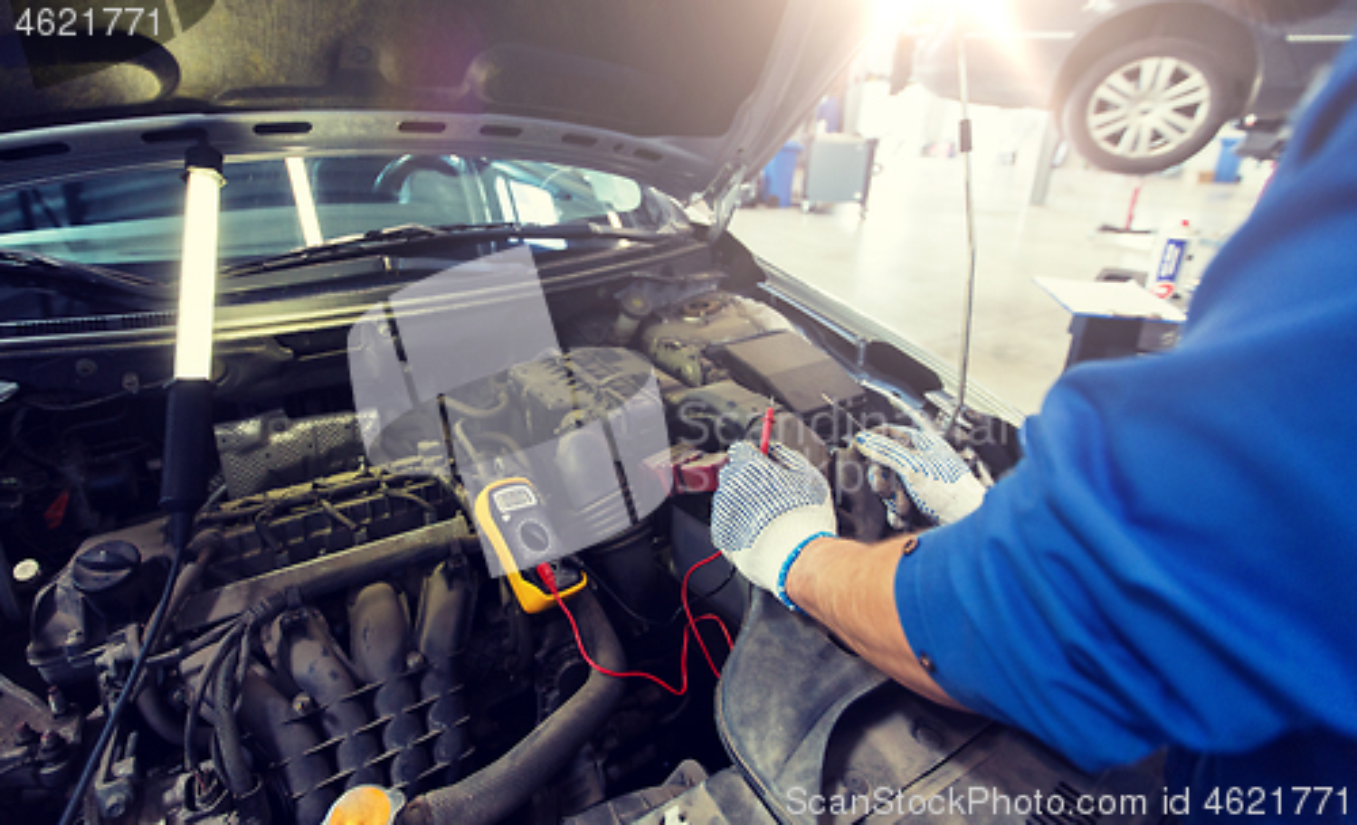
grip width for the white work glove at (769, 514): 12 cm
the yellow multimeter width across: 7 cm
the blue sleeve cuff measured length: 12 cm
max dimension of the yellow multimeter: 15 cm
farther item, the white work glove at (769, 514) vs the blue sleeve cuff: the white work glove
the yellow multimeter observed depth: 86 cm
